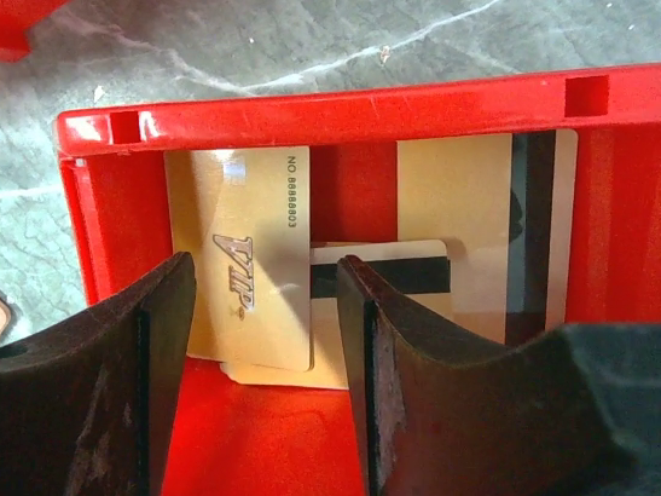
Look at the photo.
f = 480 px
| hand lateral shift for the gold VIP card near (x=238, y=201) (centimetres; use signs: + is right) | -1.2 |
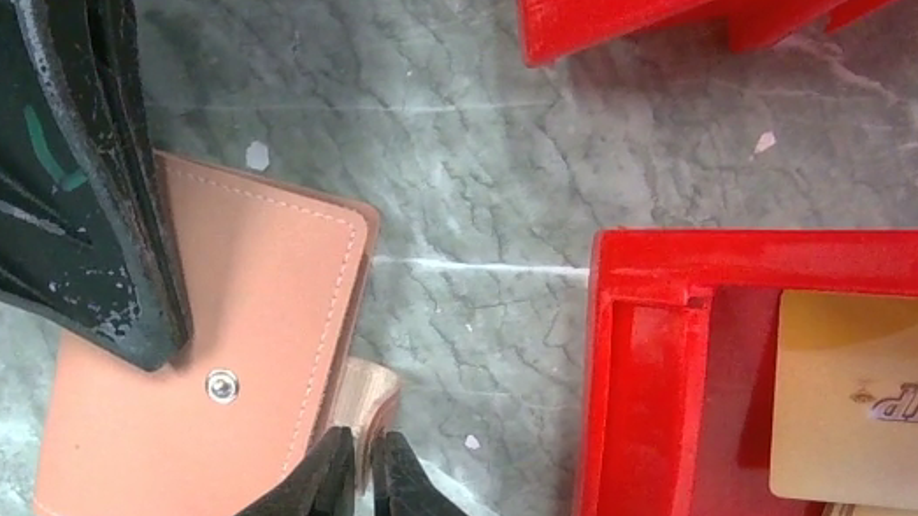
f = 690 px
| hand lateral shift for the gold VIP card near (x=855, y=429) (centimetres; count right as positive) | 11.9 |
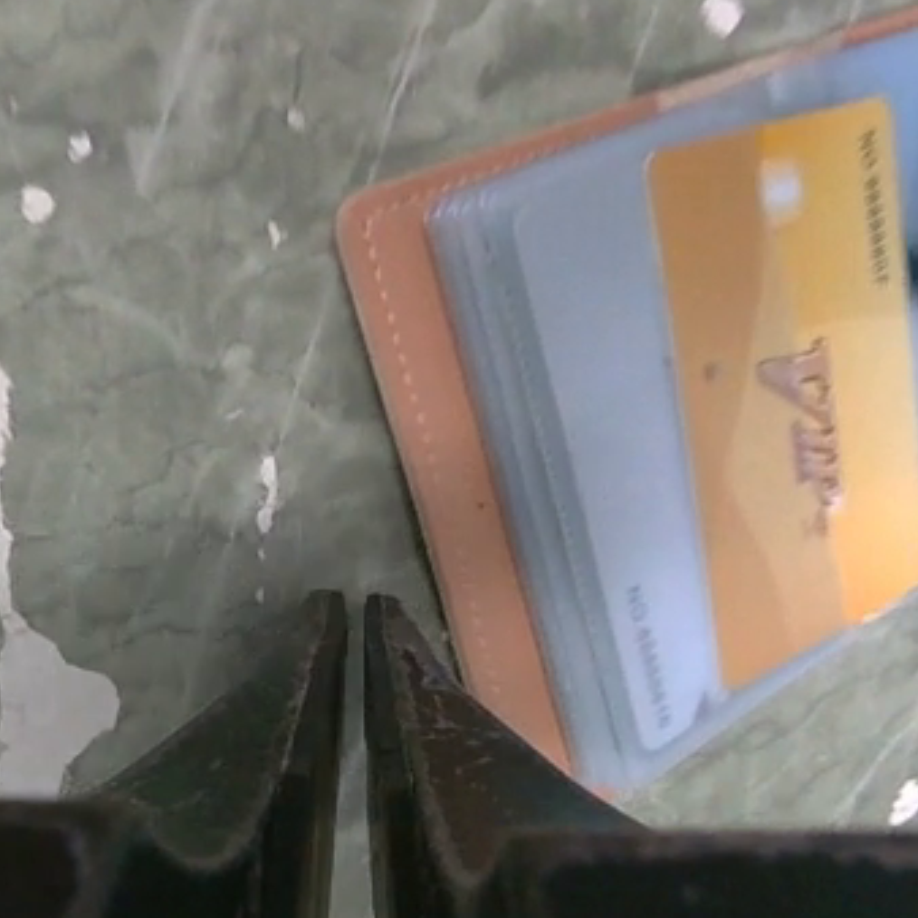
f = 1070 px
| hand lateral shift for the yellow card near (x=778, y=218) (centimetres; count right as positive) | 6.1 |
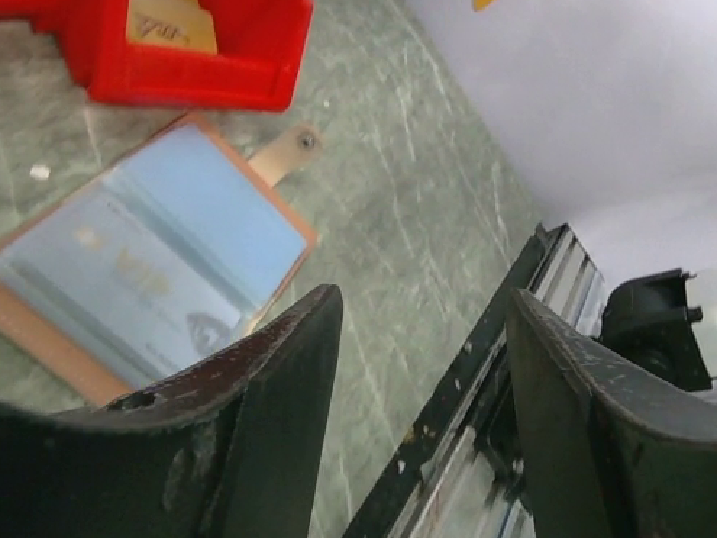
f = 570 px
| hand lateral shift for the pale VIP card near (x=90, y=267) (centimetres; count right as positive) | -14.2 |
